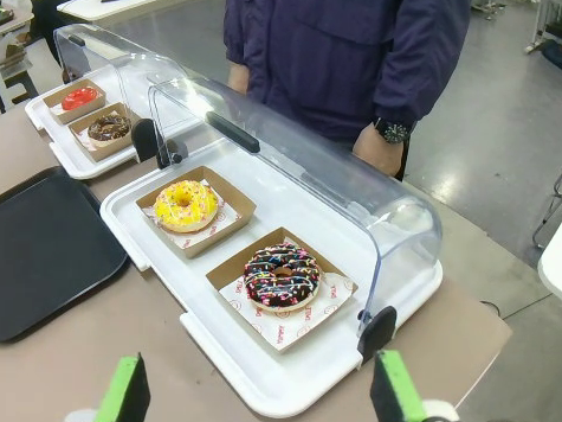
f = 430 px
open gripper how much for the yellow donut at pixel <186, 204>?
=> 9.0 centimetres
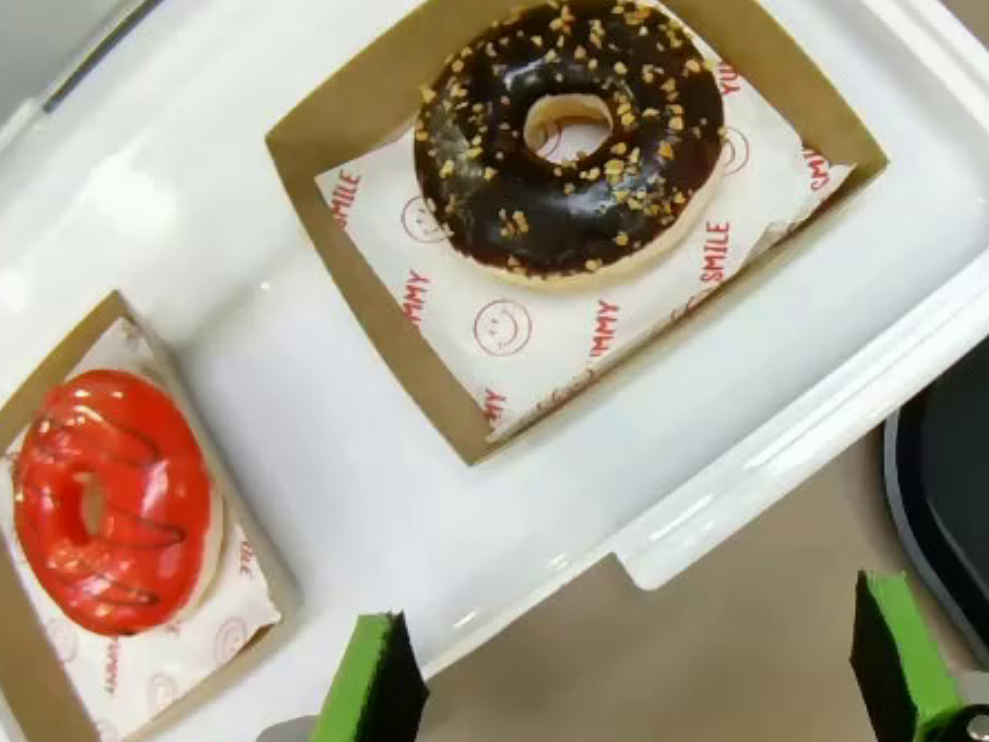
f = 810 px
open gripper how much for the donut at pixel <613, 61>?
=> 9.0 centimetres
